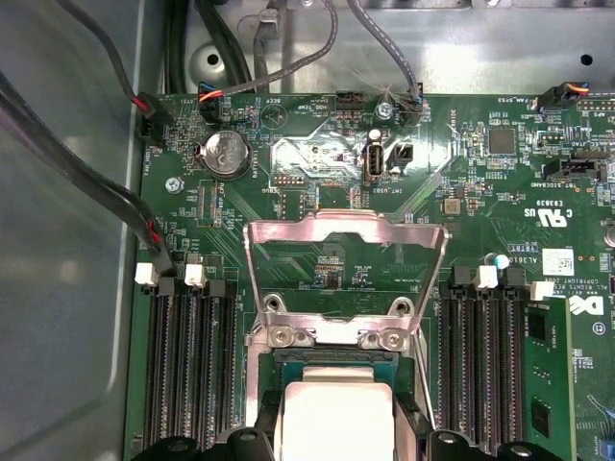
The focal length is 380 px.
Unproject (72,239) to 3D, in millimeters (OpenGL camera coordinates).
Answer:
(-82, -2, -132)

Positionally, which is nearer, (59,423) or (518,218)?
(59,423)

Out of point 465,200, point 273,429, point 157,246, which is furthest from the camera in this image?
point 465,200

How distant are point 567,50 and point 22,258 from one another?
0.245 metres

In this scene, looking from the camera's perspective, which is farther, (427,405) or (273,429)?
(427,405)

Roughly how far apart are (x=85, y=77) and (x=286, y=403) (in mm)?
141

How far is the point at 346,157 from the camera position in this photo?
0.171 meters

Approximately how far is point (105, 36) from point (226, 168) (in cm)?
6.6

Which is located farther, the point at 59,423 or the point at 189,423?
the point at 189,423

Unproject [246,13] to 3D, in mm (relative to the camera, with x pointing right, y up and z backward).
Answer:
(-32, 116, -198)

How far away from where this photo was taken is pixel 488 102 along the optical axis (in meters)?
0.171

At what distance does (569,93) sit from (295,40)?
0.127 metres

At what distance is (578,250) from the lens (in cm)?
16.2

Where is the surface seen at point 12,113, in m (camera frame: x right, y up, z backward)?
(-0.069, 0.028, -0.088)

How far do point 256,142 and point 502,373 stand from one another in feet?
0.473

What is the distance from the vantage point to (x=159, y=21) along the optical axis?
7.55 inches

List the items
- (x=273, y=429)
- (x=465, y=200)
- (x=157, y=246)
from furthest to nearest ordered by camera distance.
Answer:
(x=465, y=200), (x=157, y=246), (x=273, y=429)

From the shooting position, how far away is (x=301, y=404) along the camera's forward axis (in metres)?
0.141

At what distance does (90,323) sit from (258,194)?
0.275ft

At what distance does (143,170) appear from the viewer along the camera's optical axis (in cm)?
17.4

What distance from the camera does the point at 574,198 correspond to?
0.164m

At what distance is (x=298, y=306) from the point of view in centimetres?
16.4

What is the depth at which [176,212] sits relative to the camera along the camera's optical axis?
0.563 ft
